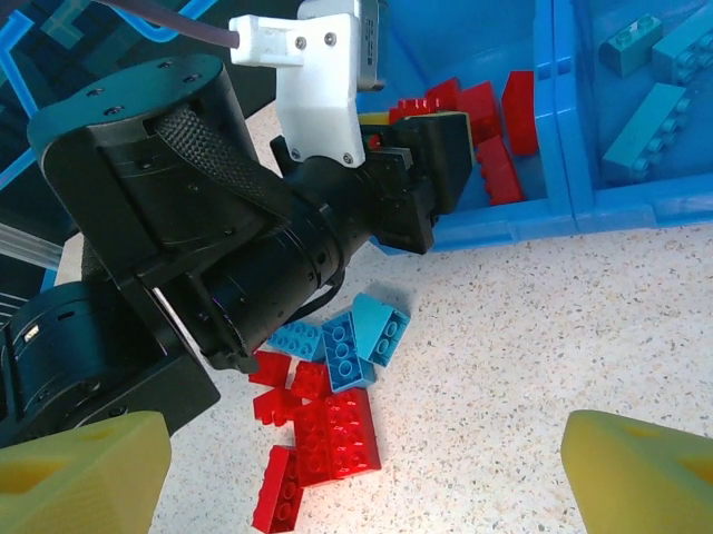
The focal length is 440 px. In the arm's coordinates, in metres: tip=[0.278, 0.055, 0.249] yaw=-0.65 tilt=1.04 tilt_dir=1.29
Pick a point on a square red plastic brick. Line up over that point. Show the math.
Square red plastic brick: pixel (281, 494)
Going straight down, the gripper lands at: (566, 472)
Offset right in the image: about -0.213 m
Offset up in the image: about -0.011 m
Image right, in the arm's axes = (cos(yaw), sin(yaw)) = (cos(-0.65), sin(-0.65)) = (0.796, -0.605)
Image up, in the arm's axes = (-sin(yaw), cos(yaw)) = (0.605, 0.796)
Move = offset right * image right + offset up * image up = -0.213 * (0.796, -0.605) + (-0.011) * (0.605, 0.796) = (-0.176, 0.120) m
New position = tip + move = (0.278, 0.055) + (-0.176, 0.120) = (0.102, 0.175) m
Distance to move = sqrt((-0.176)^2 + 0.120^2) = 0.213 m
Lined up before the move (within 0.02 m)? 0.213 >= 0.02, so no
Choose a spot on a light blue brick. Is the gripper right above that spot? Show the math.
Light blue brick: pixel (660, 117)
Going straight down, the gripper lands at: (566, 472)
Offset right in the image: about 0.109 m
Offset up in the image: about 0.211 m
Image right, in the arm's axes = (cos(yaw), sin(yaw)) = (cos(-0.65), sin(-0.65)) = (0.796, -0.605)
Image up, in the arm's axes = (-sin(yaw), cos(yaw)) = (0.605, 0.796)
Move = offset right * image right + offset up * image up = 0.109 * (0.796, -0.605) + 0.211 * (0.605, 0.796) = (0.214, 0.102) m
New position = tip + move = (0.278, 0.055) + (0.214, 0.102) = (0.492, 0.157) m
Distance to move = sqrt(0.214^2 + 0.102^2) = 0.237 m
Lined up (within 0.02 m)? 0.237 >= 0.02, so no
